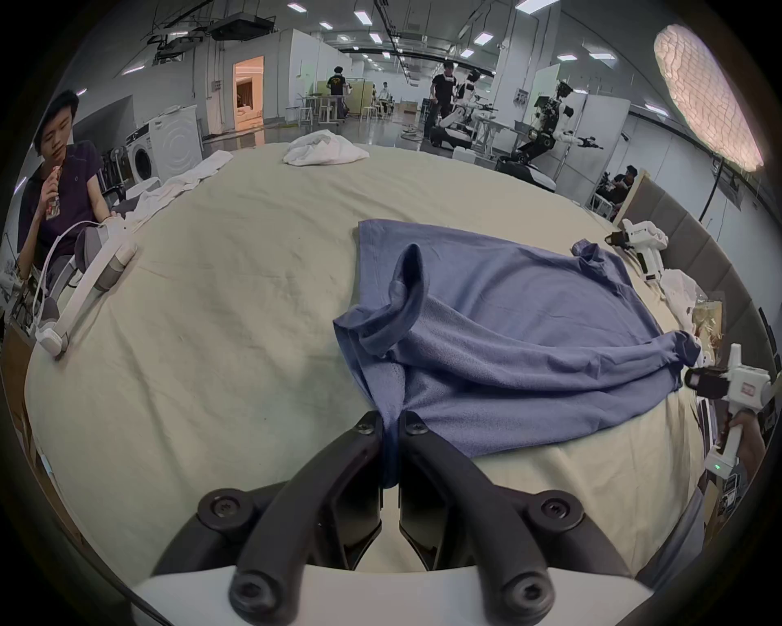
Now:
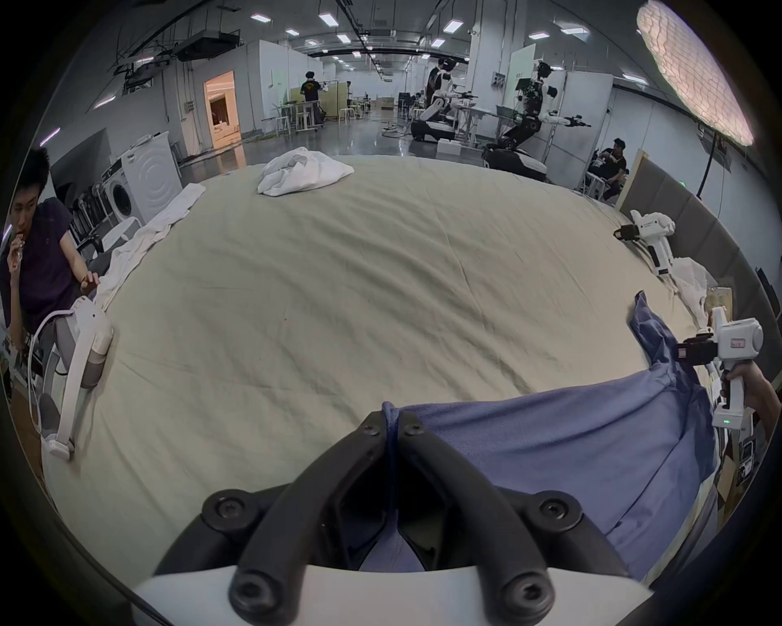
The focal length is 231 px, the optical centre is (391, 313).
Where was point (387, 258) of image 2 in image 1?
[389, 212]
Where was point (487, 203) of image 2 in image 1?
[483, 193]
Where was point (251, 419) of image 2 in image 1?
[255, 299]
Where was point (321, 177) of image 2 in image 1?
[341, 156]
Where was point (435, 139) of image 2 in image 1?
[452, 147]
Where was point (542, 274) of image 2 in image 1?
[522, 244]
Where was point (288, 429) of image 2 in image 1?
[286, 306]
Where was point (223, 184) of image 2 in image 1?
[249, 155]
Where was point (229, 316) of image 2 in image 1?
[252, 235]
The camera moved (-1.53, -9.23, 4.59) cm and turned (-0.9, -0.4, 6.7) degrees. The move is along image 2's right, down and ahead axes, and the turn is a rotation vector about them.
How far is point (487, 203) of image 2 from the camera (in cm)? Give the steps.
In image 1: (483, 193)
Lens distortion: too large to triangulate
Estimated depth ≈ 44.6 cm
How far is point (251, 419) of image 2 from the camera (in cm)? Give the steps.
In image 1: (255, 299)
Lens distortion: too large to triangulate
Estimated depth ≈ 16.1 cm
